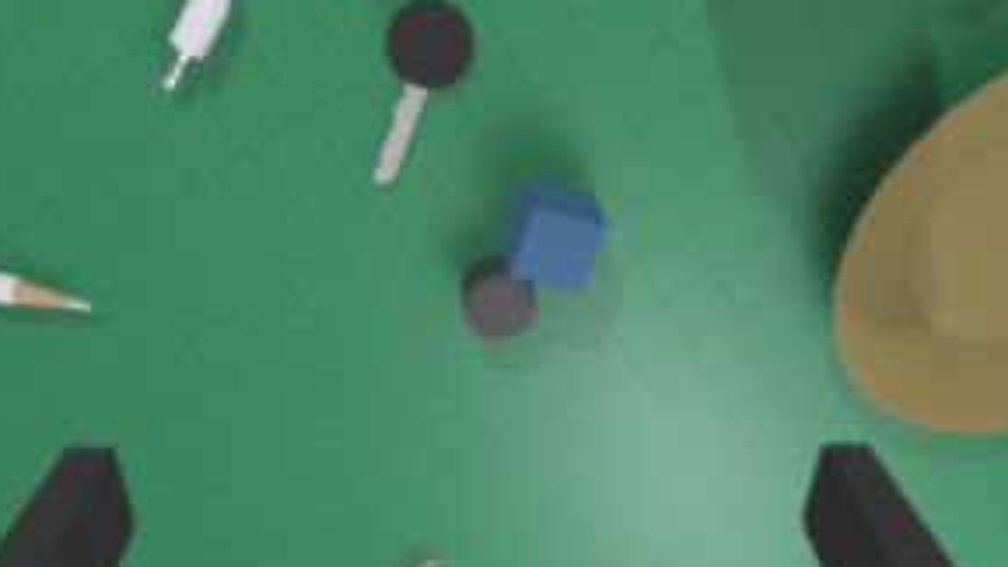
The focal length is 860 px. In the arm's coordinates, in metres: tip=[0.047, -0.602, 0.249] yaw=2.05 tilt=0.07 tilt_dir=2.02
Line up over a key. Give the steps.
Key: pixel (421, 64)
Where the gripper would land: (432, 91)
Offset right in the picture ≈ -0.003 m
Offset up in the picture ≈ 0.009 m
Picture right, in the arm's axes = (cos(yaw), sin(yaw)) = (cos(2.05), sin(2.05)) = (-0.461, 0.887)
Picture up, in the arm's axes = (-sin(yaw), cos(yaw)) = (-0.887, -0.461)
Move = offset right × picture right + offset up × picture up = -0.003 × (-0.461, 0.887) + 0.009 × (-0.887, -0.461) = (-0.007, -0.007) m
New position = tip + move = (0.047, -0.602) + (-0.007, -0.007) = (0.040, -0.609) m
Distance to move = √((-0.007)² + (-0.007)²) = 0.010 m
Lined up before the move (within 0.02 m)? 0.010 < 0.02, so yes
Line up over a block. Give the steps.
Block: pixel (554, 236)
Where the gripper would land: (432, 91)
Offset right in the picture ≈ 0.036 m
Offset up in the picture ≈ -0.039 m
Picture right, in the arm's axes = (cos(yaw), sin(yaw)) = (cos(2.05), sin(2.05)) = (-0.461, 0.887)
Picture up, in the arm's axes = (-sin(yaw), cos(yaw)) = (-0.887, -0.461)
Move = offset right × picture right + offset up × picture up = 0.036 × (-0.461, 0.887) + (-0.039) × (-0.887, -0.461) = (0.018, 0.050) m
New position = tip + move = (0.047, -0.602) + (0.018, 0.050) = (0.065, -0.552) m
Distance to move = √(0.018² + 0.050²) = 0.053 m
Lined up before the move (within 0.02 m)? 0.053 ≥ 0.02, so no
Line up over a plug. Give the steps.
Plug: pixel (197, 22)
Where the gripper would land: (432, 91)
Offset right in the picture ≈ -0.065 m
Offset up in the picture ≈ 0.024 m
Picture right, in the arm's axes = (cos(yaw), sin(yaw)) = (cos(2.05), sin(2.05)) = (-0.461, 0.887)
Picture up, in the arm's axes = (-sin(yaw), cos(yaw)) = (-0.887, -0.461)
Move = offset right × picture right + offset up × picture up = -0.065 × (-0.461, 0.887) + 0.024 × (-0.887, -0.461) = (0.009, -0.069) m
New position = tip + move = (0.047, -0.602) + (0.009, -0.069) = (0.056, -0.671) m
Distance to move = √(0.009² + (-0.069)²) = 0.070 m
Lined up before the move (within 0.02 m)? 0.070 ≥ 0.02, so no
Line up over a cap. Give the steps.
Cap: pixel (495, 299)
Where the gripper would land: (432, 91)
Offset right in the picture ≈ 0.018 m
Offset up in the picture ≈ -0.067 m
Picture right, in the arm's axes = (cos(yaw), sin(yaw)) = (cos(2.05), sin(2.05)) = (-0.461, 0.887)
Picture up, in the arm's axes = (-sin(yaw), cos(yaw)) = (-0.887, -0.461)
Move = offset right × picture right + offset up × picture up = 0.018 × (-0.461, 0.887) + (-0.067) × (-0.887, -0.461) = (0.051, 0.047) m
New position = tip + move = (0.047, -0.602) + (0.051, 0.047) = (0.098, -0.555) m
Distance to move = √(0.051² + 0.047²) = 0.069 m
Lined up before the move (within 0.02 m)? 0.069 ≥ 0.02, so no
